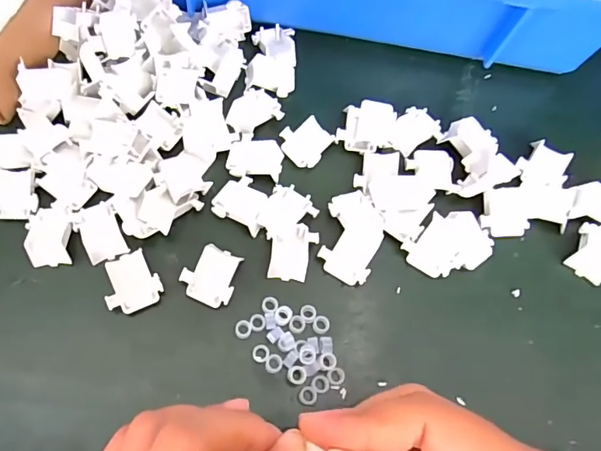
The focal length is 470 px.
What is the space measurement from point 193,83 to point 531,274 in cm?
23.6

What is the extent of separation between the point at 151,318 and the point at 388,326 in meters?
0.13

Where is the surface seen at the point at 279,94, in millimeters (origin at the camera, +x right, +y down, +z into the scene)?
(-14, -87, 310)

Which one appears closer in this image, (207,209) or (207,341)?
(207,341)

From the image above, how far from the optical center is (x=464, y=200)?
0.30 metres

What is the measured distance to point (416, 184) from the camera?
0.957 feet

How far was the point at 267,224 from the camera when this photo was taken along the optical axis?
0.27 m

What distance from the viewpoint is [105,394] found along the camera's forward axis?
231mm

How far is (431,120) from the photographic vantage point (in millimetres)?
316

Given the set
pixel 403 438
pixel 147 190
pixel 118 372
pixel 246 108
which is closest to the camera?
pixel 403 438

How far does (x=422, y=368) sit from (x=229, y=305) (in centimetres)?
10.9

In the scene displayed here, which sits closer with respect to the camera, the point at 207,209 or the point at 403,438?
the point at 403,438

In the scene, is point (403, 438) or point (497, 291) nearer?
point (403, 438)

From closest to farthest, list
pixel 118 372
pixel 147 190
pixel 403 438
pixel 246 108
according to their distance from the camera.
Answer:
pixel 403 438 < pixel 118 372 < pixel 147 190 < pixel 246 108

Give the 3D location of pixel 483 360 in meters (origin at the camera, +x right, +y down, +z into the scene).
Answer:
(0.098, 0.073, 0.267)

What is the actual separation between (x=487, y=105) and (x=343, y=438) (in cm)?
25.6

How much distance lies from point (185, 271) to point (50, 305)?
76 mm

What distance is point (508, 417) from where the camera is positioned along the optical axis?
25.7 centimetres

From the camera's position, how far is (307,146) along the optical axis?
0.30 metres

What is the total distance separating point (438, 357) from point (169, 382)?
0.474 ft

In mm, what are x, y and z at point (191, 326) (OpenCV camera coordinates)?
(-58, 54, 246)

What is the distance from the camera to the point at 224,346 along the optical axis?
24.7 centimetres

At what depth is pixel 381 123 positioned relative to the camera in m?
0.31
